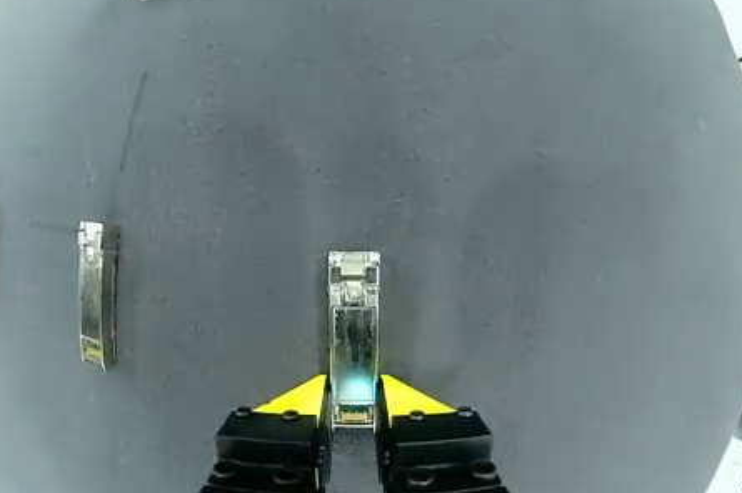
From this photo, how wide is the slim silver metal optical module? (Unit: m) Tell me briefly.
Probably around 0.015 m.
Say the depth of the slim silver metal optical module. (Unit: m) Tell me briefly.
It's 0.104 m away.
